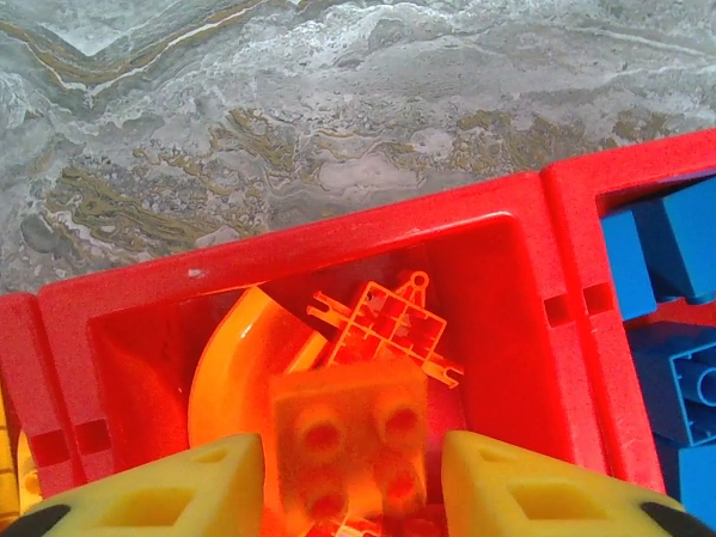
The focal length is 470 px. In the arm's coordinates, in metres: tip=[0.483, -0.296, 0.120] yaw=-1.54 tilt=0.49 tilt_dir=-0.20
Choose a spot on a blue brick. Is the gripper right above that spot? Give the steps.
Blue brick: at (679, 223)
Where the gripper would land: (322, 378)
Gap right in the picture ≈ 0.126 m
Gap up in the picture ≈ 0.058 m
Picture right, in the arm's axes = (cos(yaw), sin(yaw)) = (cos(-1.54), sin(-1.54)) = (0.031, -1.000)
Picture up, in the arm's axes = (-sin(yaw), cos(yaw)) = (1.000, 0.031)
Move = gap right × picture right + gap up × picture up = 0.126 × (0.031, -1.000) + 0.058 × (1.000, 0.031) = (0.062, -0.124) m
Goal = tip + move = (0.483, -0.296) + (0.062, -0.124) = (0.545, -0.420) m
Distance to move = √(0.062² + (-0.124)²) = 0.139 m
Lined up (within 0.02 m)? 0.139 ≥ 0.02, so no
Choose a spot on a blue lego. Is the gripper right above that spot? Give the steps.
Blue lego: at (637, 300)
Where the gripper would land: (322, 378)
Gap right in the picture ≈ 0.090 m
Gap up in the picture ≈ 0.031 m
Picture right, in the arm's axes = (cos(yaw), sin(yaw)) = (cos(-1.54), sin(-1.54)) = (0.031, -1.000)
Picture up, in the arm's axes = (-sin(yaw), cos(yaw)) = (1.000, 0.031)
Move = gap right × picture right + gap up × picture up = 0.090 × (0.031, -1.000) + 0.031 × (1.000, 0.031) = (0.034, -0.089) m
Goal = tip + move = (0.483, -0.296) + (0.034, -0.089) = (0.517, -0.385) m
Distance to move = √(0.034² + (-0.089)²) = 0.095 m
Lined up (within 0.02 m)? 0.095 ≥ 0.02, so no
